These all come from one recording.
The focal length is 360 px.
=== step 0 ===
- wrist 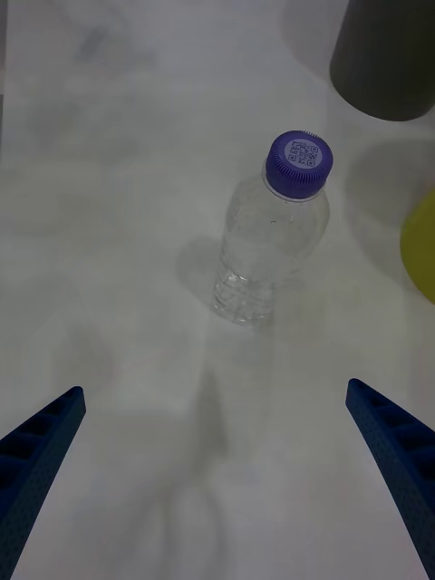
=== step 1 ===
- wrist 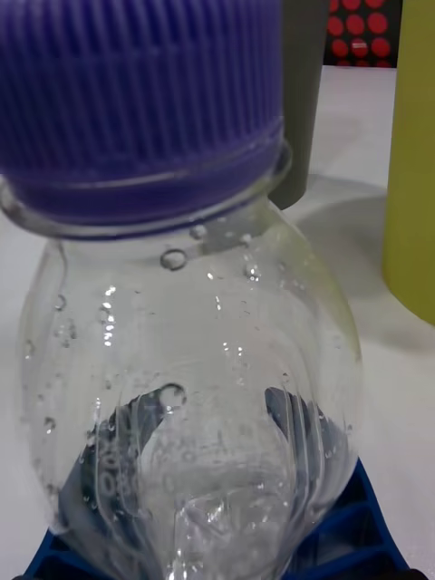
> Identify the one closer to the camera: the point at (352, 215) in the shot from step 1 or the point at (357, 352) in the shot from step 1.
point at (357, 352) in the shot from step 1
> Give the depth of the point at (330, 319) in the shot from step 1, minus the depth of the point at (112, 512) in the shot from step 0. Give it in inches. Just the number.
-1.9
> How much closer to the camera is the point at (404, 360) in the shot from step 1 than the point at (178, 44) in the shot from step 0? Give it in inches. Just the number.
9.5
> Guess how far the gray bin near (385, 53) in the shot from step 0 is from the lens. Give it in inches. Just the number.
15.4
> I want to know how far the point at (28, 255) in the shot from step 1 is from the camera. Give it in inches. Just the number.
14.4
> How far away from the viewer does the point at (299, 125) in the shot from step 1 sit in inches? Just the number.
13.0
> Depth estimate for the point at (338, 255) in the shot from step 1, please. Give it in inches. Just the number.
12.9
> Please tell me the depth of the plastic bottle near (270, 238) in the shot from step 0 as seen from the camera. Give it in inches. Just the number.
8.0
